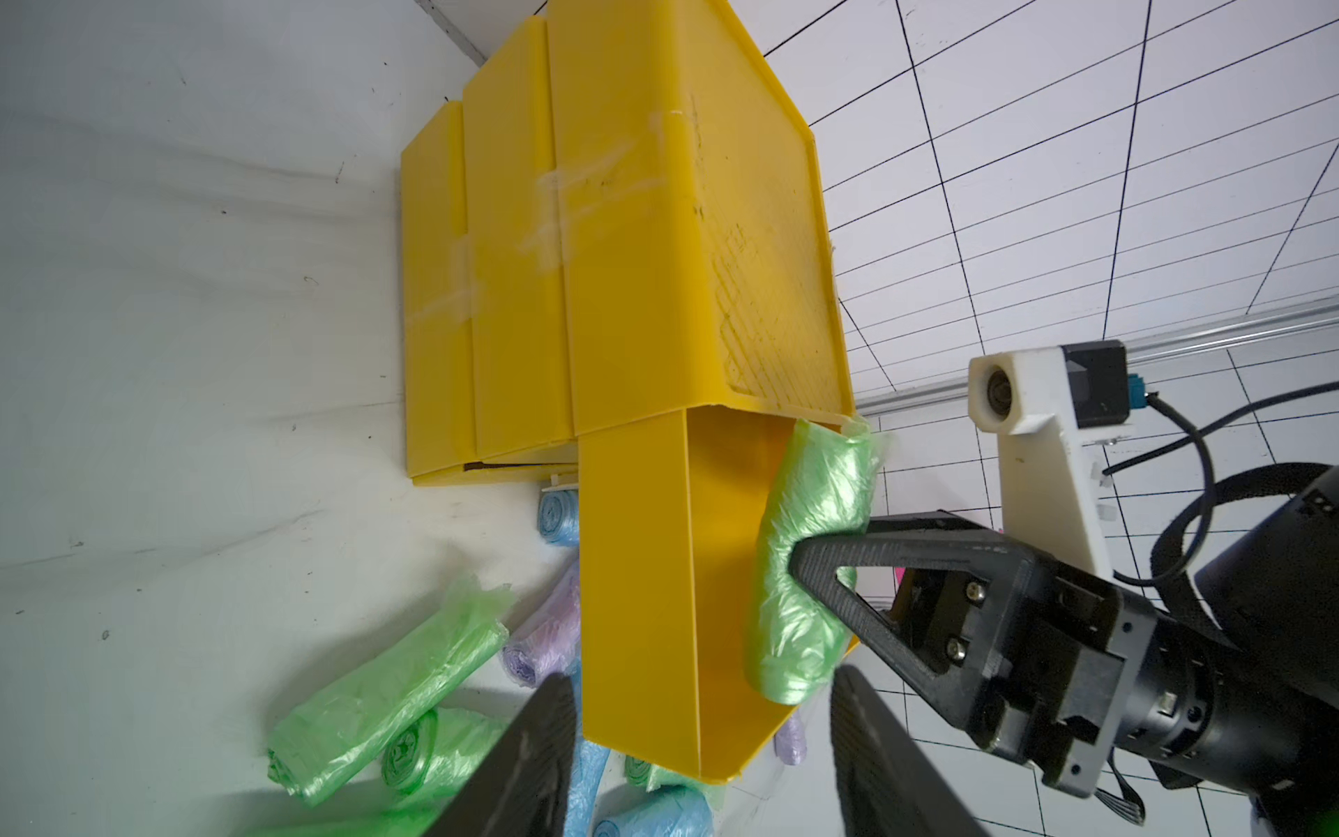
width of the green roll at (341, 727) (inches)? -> 1.5 in
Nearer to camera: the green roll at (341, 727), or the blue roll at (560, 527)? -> The green roll
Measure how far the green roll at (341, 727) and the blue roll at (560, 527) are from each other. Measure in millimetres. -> 156 mm
